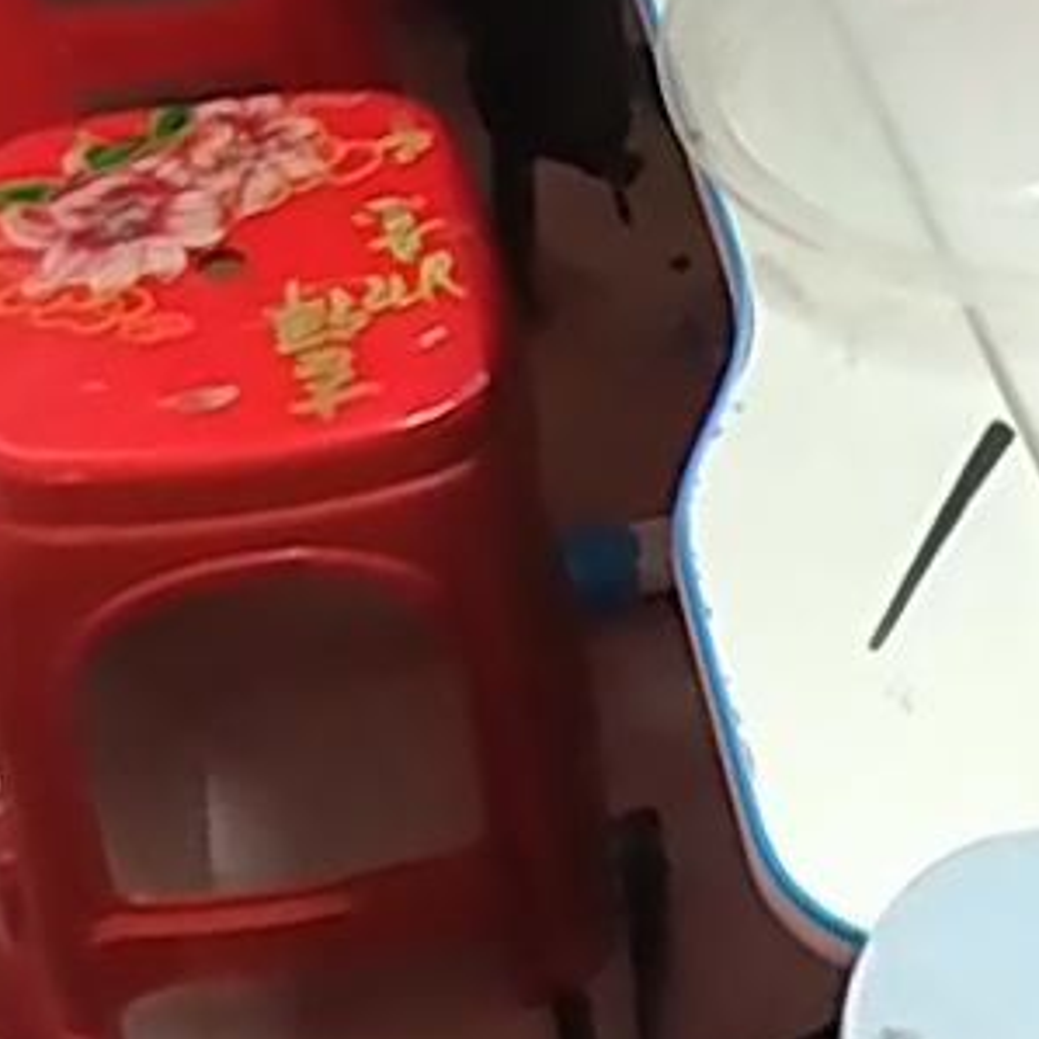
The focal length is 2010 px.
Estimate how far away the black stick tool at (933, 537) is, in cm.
54.9
